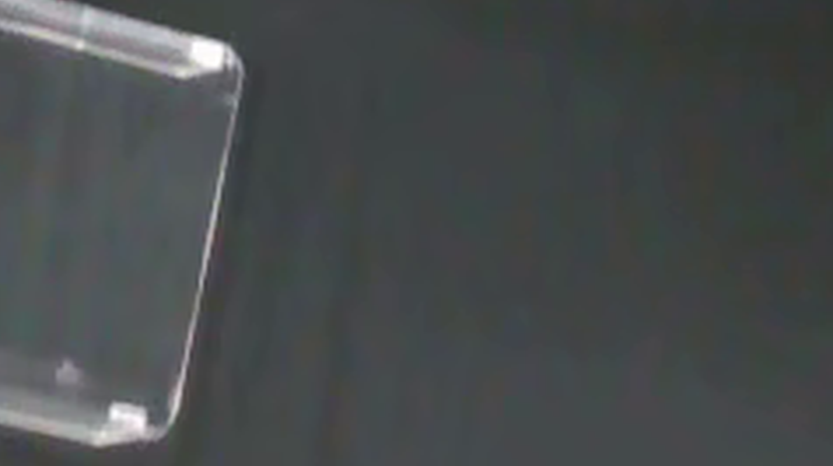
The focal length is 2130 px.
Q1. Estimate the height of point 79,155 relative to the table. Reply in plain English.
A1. Its height is 0.0cm.

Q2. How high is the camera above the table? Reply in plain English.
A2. The camera is at 42.0cm.

